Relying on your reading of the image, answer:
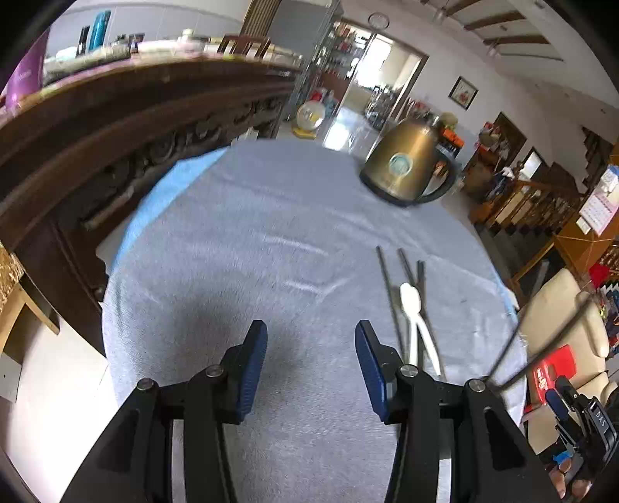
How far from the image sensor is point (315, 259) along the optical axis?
0.325 metres

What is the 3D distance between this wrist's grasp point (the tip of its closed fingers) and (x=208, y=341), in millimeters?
127

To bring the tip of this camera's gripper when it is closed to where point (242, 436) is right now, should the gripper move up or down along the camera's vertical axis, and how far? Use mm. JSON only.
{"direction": "down", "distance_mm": 112}

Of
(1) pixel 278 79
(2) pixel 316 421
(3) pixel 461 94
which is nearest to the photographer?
(2) pixel 316 421

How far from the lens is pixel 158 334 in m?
0.187

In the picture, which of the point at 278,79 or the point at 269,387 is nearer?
the point at 269,387

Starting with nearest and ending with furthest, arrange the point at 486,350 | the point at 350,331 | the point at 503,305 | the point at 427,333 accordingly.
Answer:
the point at 350,331 → the point at 427,333 → the point at 486,350 → the point at 503,305

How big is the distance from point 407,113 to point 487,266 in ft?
13.859

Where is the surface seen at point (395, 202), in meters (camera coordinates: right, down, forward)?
(0.205, -0.150, 0.526)

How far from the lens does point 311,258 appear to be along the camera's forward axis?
32.2 centimetres

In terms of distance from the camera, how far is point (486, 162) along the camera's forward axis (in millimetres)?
3600

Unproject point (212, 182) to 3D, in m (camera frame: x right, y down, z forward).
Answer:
(-0.158, -0.137, 0.350)

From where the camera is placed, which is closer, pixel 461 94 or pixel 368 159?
pixel 368 159

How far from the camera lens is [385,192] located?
517 millimetres

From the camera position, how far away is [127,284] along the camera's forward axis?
19.7 cm

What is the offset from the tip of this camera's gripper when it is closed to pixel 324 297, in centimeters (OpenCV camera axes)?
(2.0, 0.4, 15.8)

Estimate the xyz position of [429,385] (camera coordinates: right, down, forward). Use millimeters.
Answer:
(40, 40, 65)

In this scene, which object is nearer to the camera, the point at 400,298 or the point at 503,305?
the point at 400,298

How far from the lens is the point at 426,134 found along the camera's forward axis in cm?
42.6

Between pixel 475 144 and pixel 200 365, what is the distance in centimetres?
541.3

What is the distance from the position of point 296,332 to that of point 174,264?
157 mm

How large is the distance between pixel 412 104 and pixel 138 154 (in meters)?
4.645

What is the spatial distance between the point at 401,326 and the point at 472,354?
0.163 m

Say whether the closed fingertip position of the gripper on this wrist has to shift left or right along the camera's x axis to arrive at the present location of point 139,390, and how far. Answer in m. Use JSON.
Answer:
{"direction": "left", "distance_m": 0.057}

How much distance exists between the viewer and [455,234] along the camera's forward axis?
0.591 metres

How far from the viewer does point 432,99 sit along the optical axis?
316.2 centimetres

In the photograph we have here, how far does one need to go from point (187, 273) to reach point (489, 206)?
3.521m
